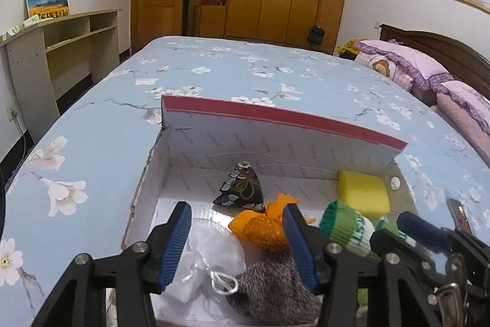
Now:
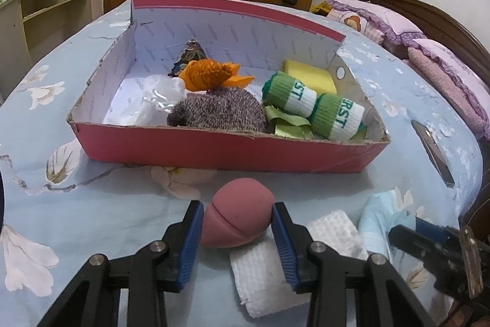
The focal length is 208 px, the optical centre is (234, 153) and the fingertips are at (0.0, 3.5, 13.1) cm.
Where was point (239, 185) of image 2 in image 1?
out of view
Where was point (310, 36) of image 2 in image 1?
[371, 147]
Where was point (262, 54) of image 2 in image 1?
[318, 166]
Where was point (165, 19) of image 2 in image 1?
[208, 127]
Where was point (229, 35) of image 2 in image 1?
[285, 149]
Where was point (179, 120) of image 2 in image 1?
[242, 300]
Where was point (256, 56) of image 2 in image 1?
[311, 167]
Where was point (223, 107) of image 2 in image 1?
[287, 282]
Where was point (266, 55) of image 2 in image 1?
[322, 166]
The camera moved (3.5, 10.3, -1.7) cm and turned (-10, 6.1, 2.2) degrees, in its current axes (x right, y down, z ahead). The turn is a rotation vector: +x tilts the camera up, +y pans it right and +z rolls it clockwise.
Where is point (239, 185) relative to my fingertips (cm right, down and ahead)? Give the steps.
Same point in image 1: out of view, so can't triangulate
Depth ≈ 12.1 cm
Right of the camera = (x - centre x) · depth / focal length = (239 - 234) · 12.1 / 208 = 0.3 cm
Down from the camera = (y - centre y) · depth / focal length = (185 - 153) · 12.1 / 208 = 1.9 cm
Offset = (right, down, depth) - fingertips = (0.3, 1.9, 12.1) - (0.0, 3.5, 13.1) = (0.3, -1.6, -1.0) cm
Is that point where the fingertips would close? maybe
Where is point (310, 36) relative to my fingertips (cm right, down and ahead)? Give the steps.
Same point in image 1: (371, 147)
Lens distortion: too large to triangulate
Depth ≈ 22.7 cm
Right of the camera ≈ 9.7 cm
Down from the camera ≈ -15.0 cm
Offset = (right, down, depth) - fingertips = (9.7, -15.0, 22.7) - (0.0, 3.5, 13.1) = (9.7, -18.5, 9.6) cm
Is that point where the fingertips would close? no
